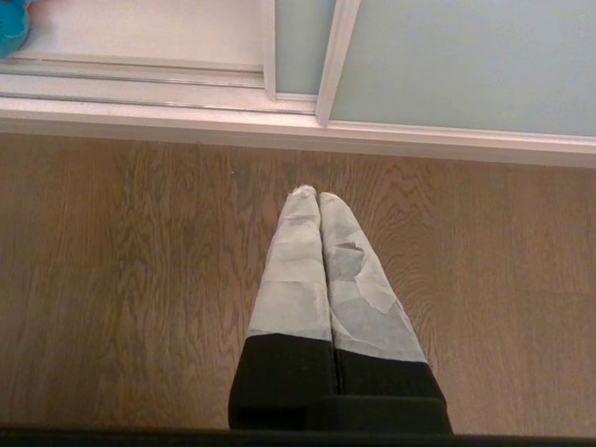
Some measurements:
- From the camera's point of view, is point x=575, y=249 or point x=162, y=411 farther away?
- Point x=575, y=249
- How far does point x=430, y=185 lie from the point of view of this shot, in mm? No need to be exact.
- About 715mm
- How far is point x=260, y=248 from where the picture was taken, in mm? No need to be exact.
- About 651mm
- Estimate the camera's range to point x=139, y=402. I need it in mm. No need to be exact.
- About 599mm
- What is the distance between the camera and point x=76, y=310, in mm? No need to be exact.
- About 618mm
- More than 1300mm between the camera and point x=208, y=63? (Y/N)
- N
